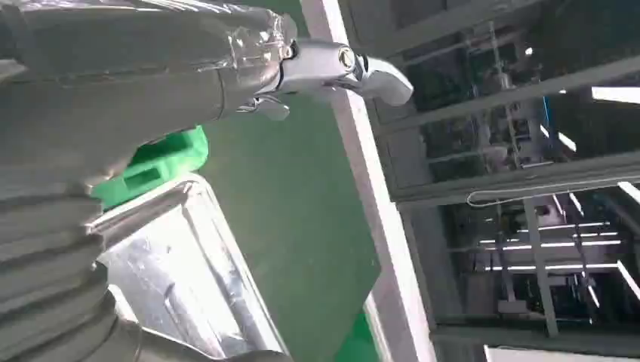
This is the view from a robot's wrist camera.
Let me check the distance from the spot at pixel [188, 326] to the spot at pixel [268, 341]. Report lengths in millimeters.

78 millimeters

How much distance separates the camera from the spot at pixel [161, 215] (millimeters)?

250 millimeters

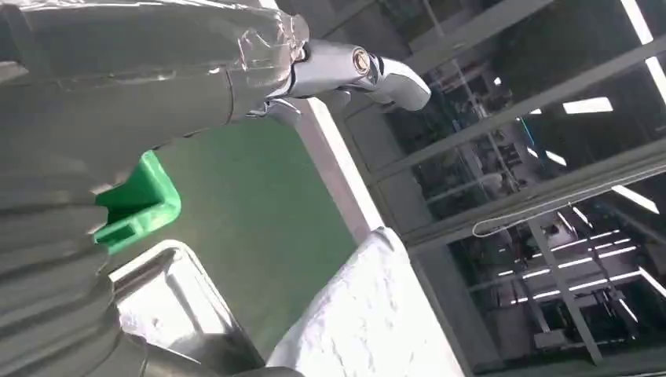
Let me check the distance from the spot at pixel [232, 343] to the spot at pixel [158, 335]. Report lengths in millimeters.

59 millimeters

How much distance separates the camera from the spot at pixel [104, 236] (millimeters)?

209 millimeters

